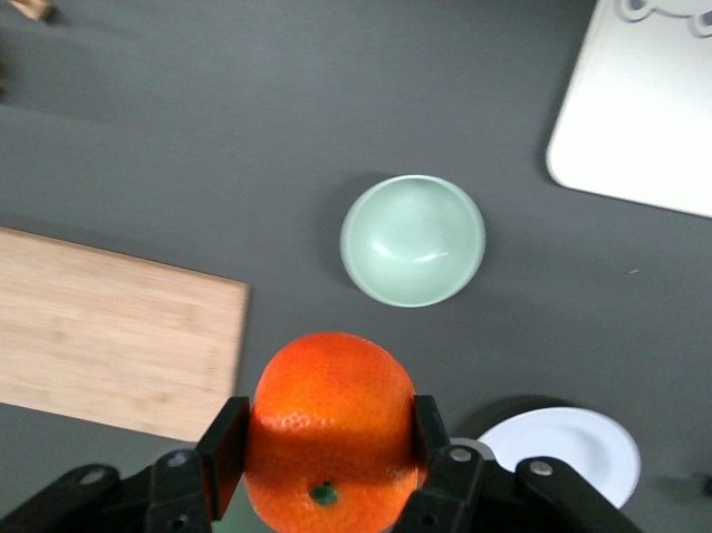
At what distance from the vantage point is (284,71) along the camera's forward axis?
16.82 inches

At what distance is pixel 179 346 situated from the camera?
0.52 meters

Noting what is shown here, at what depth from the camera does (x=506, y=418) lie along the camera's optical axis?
553 millimetres

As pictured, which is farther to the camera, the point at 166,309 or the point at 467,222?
the point at 166,309

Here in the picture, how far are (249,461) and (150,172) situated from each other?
1.334 feet

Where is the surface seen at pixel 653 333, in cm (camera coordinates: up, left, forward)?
(-8.0, -35.4, 50.6)

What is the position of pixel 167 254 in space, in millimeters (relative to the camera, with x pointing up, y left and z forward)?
(13, 215, 495)

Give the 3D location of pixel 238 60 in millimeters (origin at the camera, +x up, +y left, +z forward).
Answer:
(202, 116, 425)

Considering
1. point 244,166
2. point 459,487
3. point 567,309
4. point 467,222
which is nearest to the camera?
point 459,487

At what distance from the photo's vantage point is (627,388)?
533mm

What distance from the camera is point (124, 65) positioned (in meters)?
0.43

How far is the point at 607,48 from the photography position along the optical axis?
1.325 feet

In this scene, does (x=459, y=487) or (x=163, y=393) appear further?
(x=163, y=393)

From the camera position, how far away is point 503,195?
1.506 ft

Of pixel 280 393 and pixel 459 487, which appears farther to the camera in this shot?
pixel 280 393

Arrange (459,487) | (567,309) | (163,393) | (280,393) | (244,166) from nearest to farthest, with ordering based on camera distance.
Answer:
(459,487)
(280,393)
(244,166)
(567,309)
(163,393)

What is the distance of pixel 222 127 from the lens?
0.45 meters

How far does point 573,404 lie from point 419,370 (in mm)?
204

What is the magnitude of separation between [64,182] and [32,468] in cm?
42.6

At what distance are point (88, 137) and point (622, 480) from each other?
75.6 cm

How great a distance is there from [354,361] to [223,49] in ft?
1.27

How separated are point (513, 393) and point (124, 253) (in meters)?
0.50

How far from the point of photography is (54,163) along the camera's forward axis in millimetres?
465
